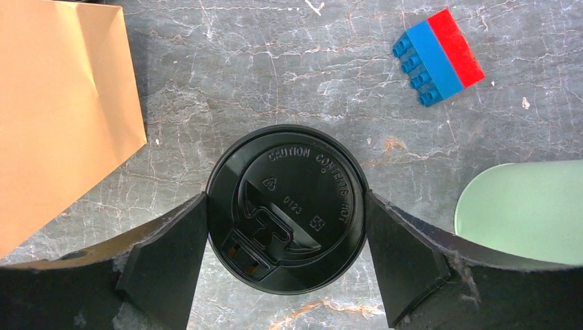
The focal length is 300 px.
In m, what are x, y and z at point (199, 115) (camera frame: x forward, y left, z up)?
(0.269, 0.083, 0.046)

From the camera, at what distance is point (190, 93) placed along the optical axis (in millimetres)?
270

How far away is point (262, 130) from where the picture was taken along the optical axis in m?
0.145

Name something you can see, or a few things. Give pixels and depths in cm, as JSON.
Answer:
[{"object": "red-and-blue brick", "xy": [438, 57], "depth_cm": 23.4}]

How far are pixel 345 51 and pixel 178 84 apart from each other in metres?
0.155

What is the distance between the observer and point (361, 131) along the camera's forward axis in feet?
0.875

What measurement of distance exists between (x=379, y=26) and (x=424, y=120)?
0.095 meters

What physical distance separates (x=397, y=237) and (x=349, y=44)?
21.5 cm

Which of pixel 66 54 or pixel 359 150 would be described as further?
pixel 359 150

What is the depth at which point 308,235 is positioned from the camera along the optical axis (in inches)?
5.67

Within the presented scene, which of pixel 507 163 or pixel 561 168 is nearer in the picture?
pixel 561 168

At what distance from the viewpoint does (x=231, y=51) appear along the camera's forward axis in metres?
0.270

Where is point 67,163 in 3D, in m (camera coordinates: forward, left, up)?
(0.177, 0.134, 0.002)

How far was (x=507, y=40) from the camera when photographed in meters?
0.266

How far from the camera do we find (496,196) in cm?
22.0

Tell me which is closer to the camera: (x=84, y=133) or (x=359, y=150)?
(x=84, y=133)

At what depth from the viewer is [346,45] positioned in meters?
0.268

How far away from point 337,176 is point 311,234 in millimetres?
31
